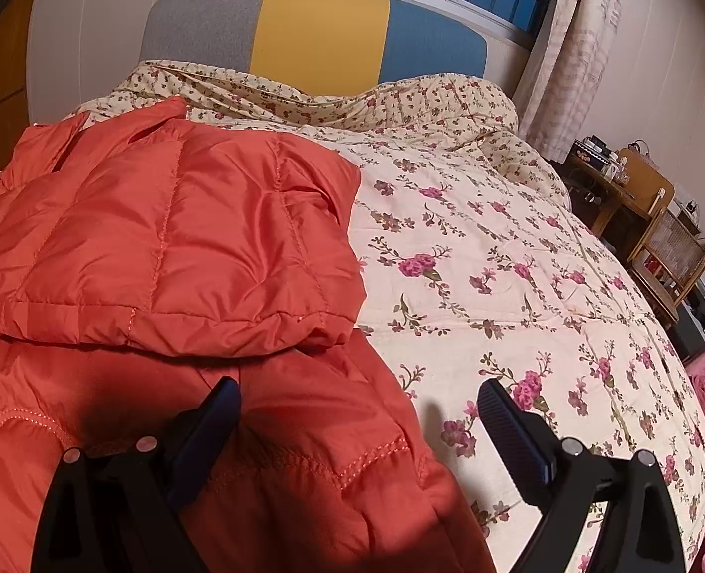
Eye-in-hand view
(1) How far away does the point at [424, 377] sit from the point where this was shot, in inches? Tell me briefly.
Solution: In camera coordinates, the point at [424, 377] has a depth of 5.7 inches.
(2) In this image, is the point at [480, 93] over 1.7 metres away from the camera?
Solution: no
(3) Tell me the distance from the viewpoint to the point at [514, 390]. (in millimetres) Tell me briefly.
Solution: Looking through the camera, the point at [514, 390] is about 149 millimetres away.
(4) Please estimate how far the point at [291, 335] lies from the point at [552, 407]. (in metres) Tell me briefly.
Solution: The point at [552, 407] lies at a distance from the point at [291, 335] of about 0.158 metres.
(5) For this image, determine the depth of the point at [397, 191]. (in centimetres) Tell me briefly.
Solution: Relative to the camera, the point at [397, 191] sits at a depth of 27.6 centimetres.
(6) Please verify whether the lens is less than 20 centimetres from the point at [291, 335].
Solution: yes
